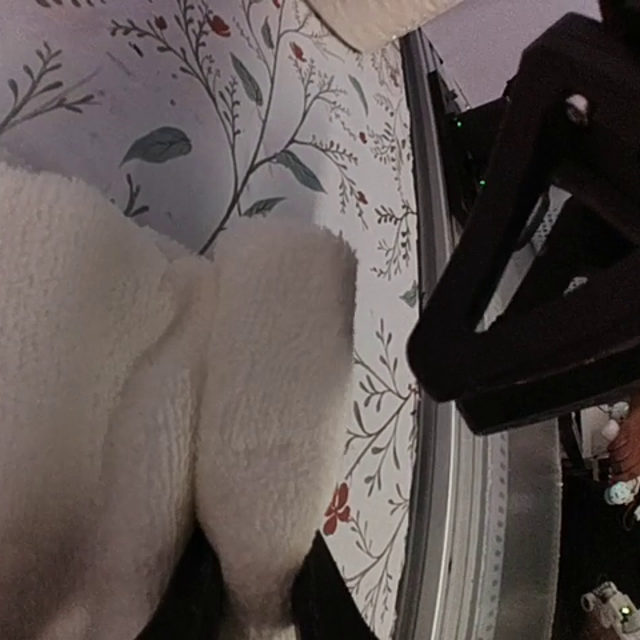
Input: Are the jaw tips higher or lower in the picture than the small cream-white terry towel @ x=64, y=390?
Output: Lower
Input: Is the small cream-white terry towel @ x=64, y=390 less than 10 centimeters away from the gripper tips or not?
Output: Yes
